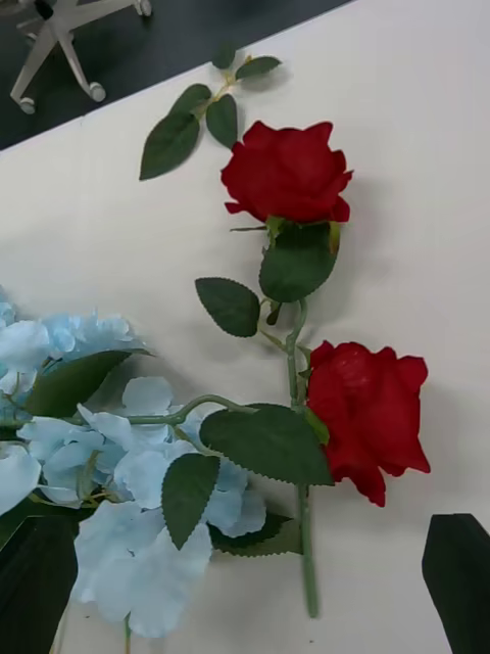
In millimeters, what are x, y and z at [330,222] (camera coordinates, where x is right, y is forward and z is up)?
(60, 265, 70)

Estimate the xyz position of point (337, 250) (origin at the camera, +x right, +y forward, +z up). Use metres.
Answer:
(0.066, 0.271, 0.052)

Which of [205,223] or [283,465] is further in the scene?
[205,223]

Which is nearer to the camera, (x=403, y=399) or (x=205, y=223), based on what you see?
(x=403, y=399)

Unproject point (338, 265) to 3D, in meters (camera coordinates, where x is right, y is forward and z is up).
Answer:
(0.071, 0.290, 0.046)

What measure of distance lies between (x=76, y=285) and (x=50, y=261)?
50 millimetres

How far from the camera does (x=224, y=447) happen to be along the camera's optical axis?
223 millimetres

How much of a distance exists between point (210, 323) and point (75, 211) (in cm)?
20.8

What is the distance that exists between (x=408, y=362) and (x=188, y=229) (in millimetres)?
218

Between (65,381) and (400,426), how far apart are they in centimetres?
21.2

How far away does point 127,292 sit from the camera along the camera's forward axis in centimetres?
35.7

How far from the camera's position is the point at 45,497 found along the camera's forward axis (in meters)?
0.246

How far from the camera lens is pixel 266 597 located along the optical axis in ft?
0.827

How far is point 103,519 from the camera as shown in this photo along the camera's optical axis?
205 mm

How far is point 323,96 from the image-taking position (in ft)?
1.089

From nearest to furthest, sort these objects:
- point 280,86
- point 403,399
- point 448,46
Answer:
point 403,399
point 448,46
point 280,86

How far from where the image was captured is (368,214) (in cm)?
29.2

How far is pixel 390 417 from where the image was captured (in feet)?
0.647

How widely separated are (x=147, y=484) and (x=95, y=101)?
175.1 cm

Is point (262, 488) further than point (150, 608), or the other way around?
point (262, 488)

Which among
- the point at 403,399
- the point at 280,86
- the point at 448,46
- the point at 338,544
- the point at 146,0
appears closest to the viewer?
the point at 403,399

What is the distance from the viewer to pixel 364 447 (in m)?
0.203

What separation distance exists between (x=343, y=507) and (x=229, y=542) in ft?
0.243
